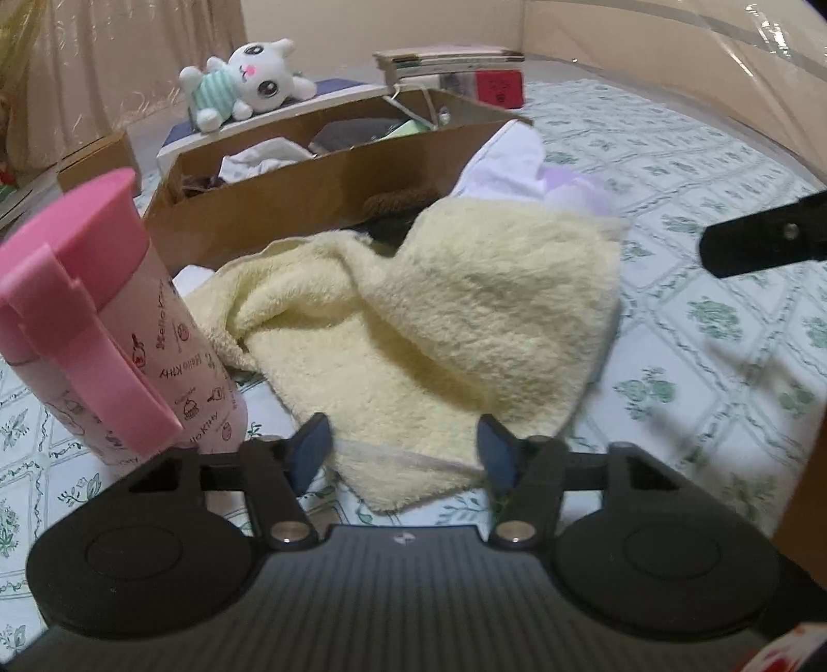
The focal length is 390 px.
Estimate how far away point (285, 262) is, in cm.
22.5
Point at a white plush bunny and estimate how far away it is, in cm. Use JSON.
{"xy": [257, 80], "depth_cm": 42.7}
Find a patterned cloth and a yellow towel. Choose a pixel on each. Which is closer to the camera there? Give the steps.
Patterned cloth: pixel (713, 379), depth ≈ 17.0 cm
Yellow towel: pixel (489, 314), depth ≈ 14.9 cm
Comparison: 14.9 < 17.0
Closer to the camera: yellow towel
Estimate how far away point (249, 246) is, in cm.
27.4
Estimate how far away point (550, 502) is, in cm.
6.8
